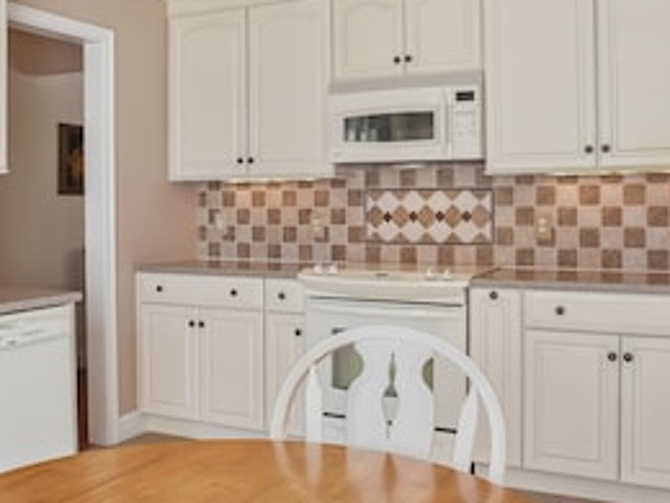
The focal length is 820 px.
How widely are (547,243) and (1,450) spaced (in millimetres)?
2615

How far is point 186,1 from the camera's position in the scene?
4.46 metres

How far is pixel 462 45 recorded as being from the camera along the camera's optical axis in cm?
387

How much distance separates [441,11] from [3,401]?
2.60m

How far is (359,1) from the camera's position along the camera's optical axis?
408 centimetres

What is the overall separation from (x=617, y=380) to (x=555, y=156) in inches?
39.1

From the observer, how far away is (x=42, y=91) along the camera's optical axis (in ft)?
18.6

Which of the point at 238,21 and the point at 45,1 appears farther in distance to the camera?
the point at 238,21

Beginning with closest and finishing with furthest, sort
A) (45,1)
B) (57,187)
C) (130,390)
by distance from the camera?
(45,1) < (130,390) < (57,187)

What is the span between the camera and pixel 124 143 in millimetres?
4212

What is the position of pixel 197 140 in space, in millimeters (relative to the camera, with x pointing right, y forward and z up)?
(-780, 4494, 626)

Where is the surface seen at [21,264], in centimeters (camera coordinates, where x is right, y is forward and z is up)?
(-221, 559, -9)

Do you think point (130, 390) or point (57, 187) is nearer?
point (130, 390)

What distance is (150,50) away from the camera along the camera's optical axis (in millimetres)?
4397

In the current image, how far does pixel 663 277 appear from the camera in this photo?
3825mm

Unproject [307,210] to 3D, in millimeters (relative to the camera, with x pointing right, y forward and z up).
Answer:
(-163, 4564, 238)

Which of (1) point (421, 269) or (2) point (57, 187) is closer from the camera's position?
(1) point (421, 269)

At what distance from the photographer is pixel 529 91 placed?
3744mm

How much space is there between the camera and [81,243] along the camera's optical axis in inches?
237

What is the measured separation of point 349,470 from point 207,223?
3.42m

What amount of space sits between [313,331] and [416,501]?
2459 mm

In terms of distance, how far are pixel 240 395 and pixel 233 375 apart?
4.3 inches

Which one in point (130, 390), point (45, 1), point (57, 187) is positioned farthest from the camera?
point (57, 187)
